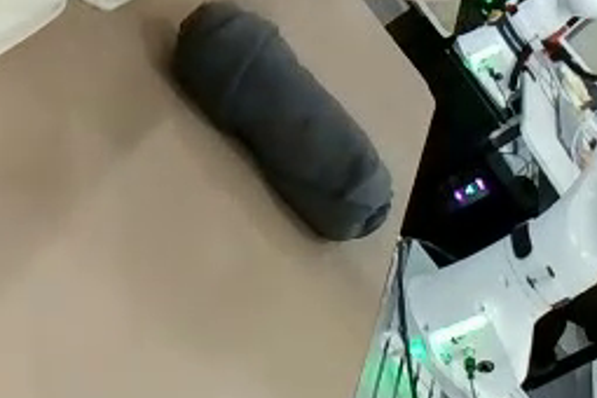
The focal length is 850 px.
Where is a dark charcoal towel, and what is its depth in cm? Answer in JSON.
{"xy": [237, 69], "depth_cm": 58.2}
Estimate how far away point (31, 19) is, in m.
0.471
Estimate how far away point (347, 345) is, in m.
0.621
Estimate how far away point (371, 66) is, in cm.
98.0
